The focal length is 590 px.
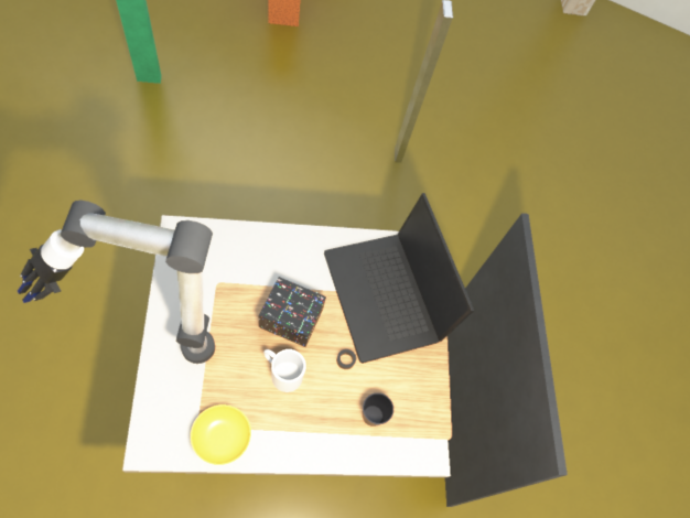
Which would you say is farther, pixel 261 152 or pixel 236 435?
pixel 261 152

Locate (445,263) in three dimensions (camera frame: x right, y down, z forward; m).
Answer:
(0.249, 0.013, 1.466)

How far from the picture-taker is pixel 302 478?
6.933 feet

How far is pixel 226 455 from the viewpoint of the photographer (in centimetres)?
136.7

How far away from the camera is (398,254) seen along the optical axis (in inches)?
65.57

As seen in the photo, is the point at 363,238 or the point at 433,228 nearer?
the point at 433,228

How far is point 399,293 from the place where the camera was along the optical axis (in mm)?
1610

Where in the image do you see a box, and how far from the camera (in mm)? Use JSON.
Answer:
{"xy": [291, 312], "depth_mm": 1468}

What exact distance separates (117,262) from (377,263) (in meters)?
1.260

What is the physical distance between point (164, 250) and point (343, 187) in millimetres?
1758

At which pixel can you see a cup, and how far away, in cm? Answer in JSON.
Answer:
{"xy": [377, 409], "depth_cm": 146.6}

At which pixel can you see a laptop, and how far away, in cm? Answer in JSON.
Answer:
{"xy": [399, 288], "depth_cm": 161.8}

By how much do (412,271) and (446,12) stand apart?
39.14 inches

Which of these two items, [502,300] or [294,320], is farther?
[502,300]

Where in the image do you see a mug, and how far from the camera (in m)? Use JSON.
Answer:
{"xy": [287, 369], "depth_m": 1.483}

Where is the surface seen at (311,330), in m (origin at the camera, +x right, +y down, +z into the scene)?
(-0.083, 0.176, 1.462)

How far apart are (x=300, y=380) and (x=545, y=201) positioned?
1840 millimetres

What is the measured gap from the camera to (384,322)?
5.137ft

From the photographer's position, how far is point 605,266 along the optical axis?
269.6cm

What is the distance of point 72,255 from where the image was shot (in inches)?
46.53

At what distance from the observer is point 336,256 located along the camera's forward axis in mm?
1639
